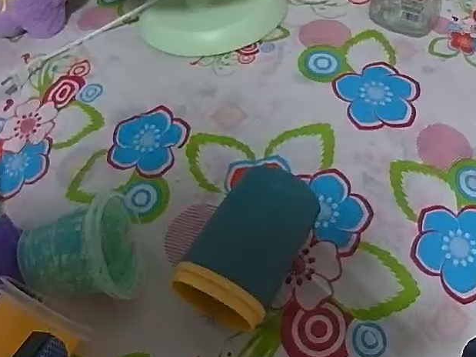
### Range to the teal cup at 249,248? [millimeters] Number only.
304

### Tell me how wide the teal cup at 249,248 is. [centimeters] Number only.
6.6

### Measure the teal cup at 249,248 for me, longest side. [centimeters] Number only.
11.8

